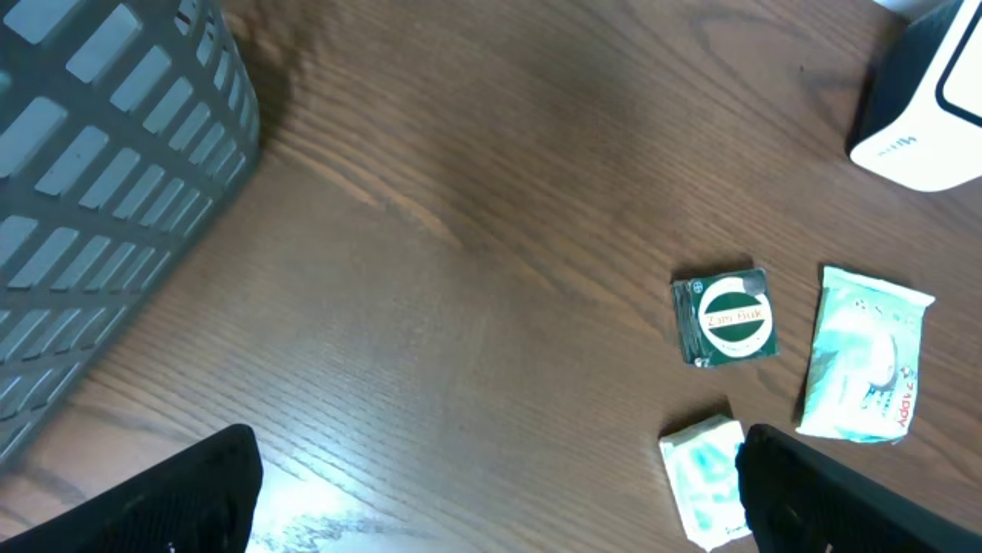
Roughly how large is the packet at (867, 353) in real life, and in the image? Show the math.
Physical span ≈ 12.5 cm
Opposite edges: (853, 439), (879, 280)
Apparent span = sqrt((879 - 853)^2 + (439 - 280)^2) = 161 px
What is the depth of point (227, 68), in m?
0.225
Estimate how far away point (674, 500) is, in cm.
35.3
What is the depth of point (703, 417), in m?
0.363
